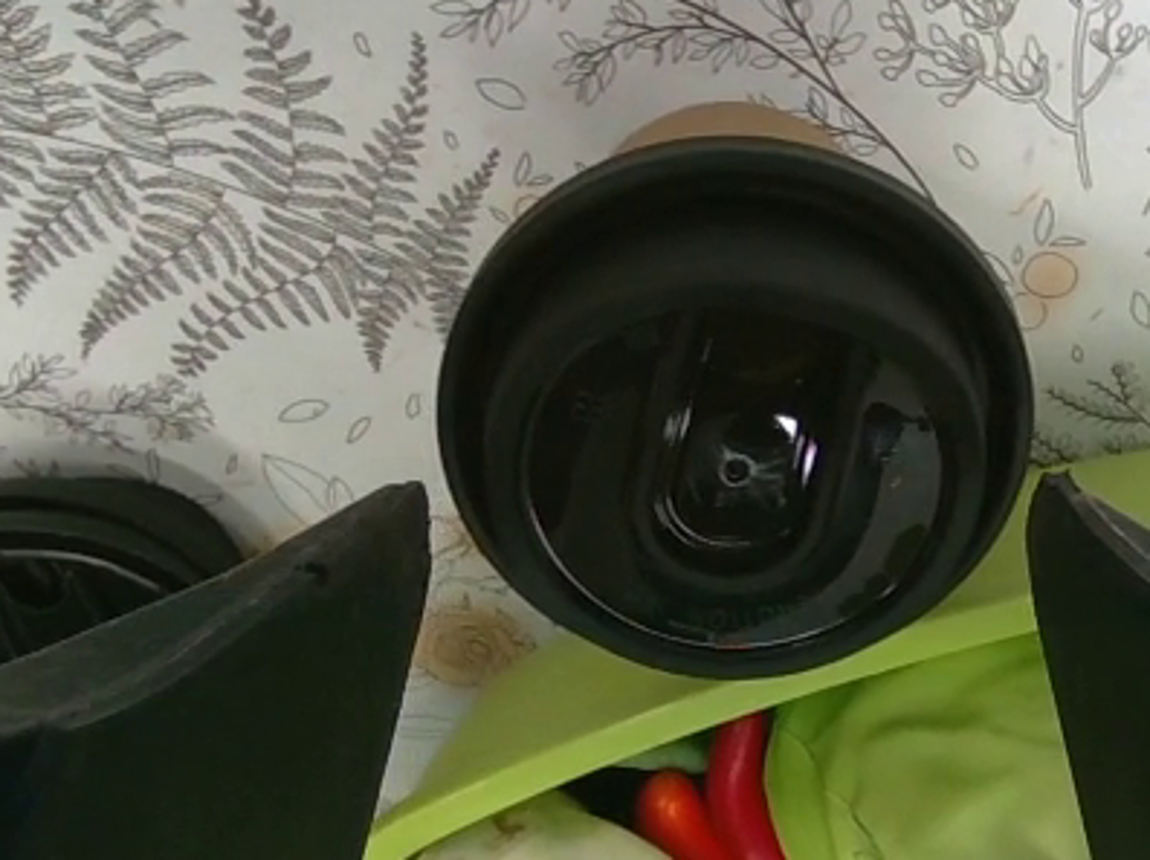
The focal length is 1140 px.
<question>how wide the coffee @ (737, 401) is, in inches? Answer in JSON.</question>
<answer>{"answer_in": 3.3}</answer>
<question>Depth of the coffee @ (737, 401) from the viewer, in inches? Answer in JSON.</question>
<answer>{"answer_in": 6.1}</answer>
